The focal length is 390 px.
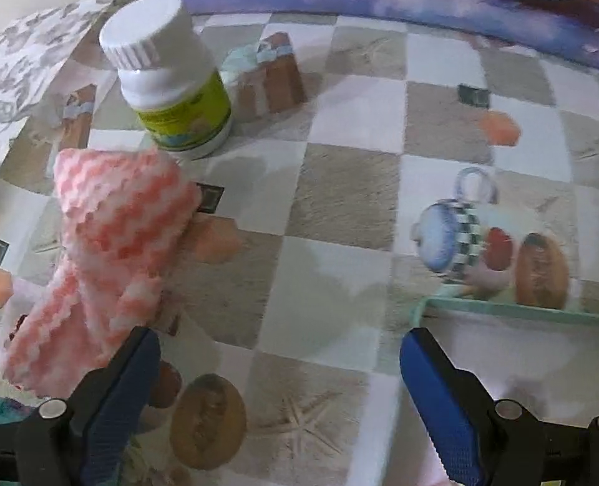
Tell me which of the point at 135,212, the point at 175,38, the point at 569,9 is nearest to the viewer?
the point at 175,38

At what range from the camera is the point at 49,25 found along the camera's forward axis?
374mm

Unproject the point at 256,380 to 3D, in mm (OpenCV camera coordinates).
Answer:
(-21, 71, 187)

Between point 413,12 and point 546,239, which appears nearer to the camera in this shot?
point 546,239

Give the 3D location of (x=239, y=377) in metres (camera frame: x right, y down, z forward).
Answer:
(-0.030, 0.070, 0.188)

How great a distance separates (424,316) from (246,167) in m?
0.140

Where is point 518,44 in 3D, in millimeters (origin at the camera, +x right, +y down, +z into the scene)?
(197, -171, 265)

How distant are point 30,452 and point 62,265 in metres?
0.171

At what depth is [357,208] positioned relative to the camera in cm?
21.9

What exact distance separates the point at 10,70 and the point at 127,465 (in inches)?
18.33

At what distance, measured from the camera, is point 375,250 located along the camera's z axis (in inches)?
8.21

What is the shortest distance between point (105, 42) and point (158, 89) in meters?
0.040

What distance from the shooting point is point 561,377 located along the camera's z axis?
0.535ft

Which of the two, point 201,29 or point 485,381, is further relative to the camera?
point 201,29

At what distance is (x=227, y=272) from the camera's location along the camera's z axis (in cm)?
21.2

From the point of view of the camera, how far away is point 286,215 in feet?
0.731

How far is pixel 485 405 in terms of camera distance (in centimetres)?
7.6

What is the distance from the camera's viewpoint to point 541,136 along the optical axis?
22.4 cm

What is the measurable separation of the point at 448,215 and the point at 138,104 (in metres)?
0.188

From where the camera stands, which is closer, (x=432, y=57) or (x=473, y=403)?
(x=473, y=403)

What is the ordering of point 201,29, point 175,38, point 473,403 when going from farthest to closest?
point 201,29
point 175,38
point 473,403

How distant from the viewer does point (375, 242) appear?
210 millimetres

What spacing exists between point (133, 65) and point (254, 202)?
107 mm
